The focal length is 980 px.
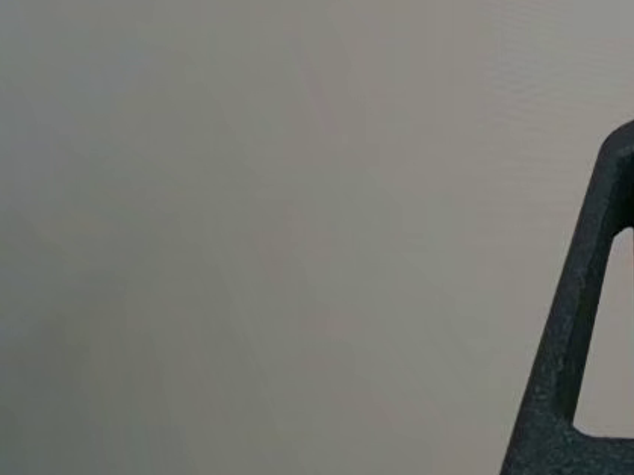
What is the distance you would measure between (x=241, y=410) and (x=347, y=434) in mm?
72

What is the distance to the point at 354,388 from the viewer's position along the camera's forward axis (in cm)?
66.4

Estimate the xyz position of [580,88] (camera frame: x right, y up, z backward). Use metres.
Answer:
(0.135, 0.077, -0.491)

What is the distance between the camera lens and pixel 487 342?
0.618m

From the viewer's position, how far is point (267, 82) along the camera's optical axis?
0.528 metres

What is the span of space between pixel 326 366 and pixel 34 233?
0.619 ft

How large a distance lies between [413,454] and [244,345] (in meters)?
0.145

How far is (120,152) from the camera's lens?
22.67 inches

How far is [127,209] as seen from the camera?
1.969ft

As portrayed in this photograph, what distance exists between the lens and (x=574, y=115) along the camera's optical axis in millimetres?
502

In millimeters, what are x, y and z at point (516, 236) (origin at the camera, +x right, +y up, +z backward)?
(115, 0, -560)

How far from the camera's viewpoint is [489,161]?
1.739 feet

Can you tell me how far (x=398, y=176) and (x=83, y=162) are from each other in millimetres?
172

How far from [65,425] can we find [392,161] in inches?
12.84

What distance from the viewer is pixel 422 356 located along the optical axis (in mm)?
635

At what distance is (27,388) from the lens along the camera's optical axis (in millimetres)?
713

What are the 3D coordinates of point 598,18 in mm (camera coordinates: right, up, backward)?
(137, 108, -464)
